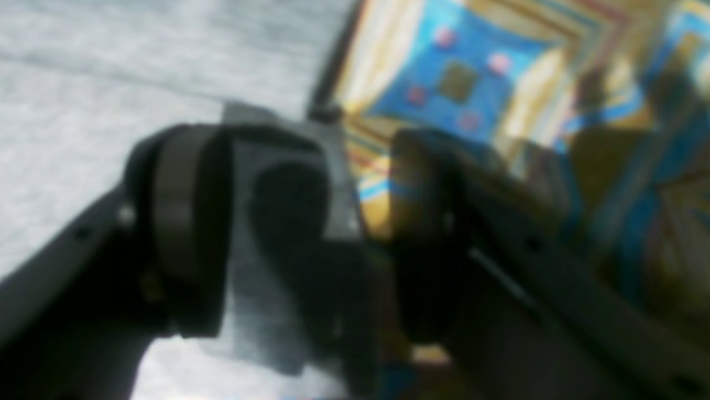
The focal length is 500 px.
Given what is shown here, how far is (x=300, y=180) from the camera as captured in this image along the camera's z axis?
0.121 metres

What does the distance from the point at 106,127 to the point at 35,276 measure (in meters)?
0.067

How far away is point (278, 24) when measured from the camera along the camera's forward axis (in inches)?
4.48

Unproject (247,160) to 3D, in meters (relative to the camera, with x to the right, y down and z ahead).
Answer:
(-0.027, -0.010, 0.121)

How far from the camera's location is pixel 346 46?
0.113 metres

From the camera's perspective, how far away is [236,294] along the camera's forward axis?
0.412ft

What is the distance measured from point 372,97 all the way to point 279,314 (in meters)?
0.058

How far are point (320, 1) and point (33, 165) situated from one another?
3.49 inches

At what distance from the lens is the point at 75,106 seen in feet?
0.405

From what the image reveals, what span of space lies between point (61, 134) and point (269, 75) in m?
0.059

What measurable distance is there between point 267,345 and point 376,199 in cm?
4.6

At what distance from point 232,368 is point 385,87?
79mm

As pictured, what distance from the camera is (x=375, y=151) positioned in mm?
118

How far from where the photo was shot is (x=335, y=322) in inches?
4.93

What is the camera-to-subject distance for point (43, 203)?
130 mm

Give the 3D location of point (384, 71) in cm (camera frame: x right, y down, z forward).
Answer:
(0.6, -2.9, 11.4)

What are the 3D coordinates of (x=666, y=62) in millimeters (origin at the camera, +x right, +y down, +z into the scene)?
(62, -28, 108)

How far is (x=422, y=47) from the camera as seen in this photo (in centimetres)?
11.2
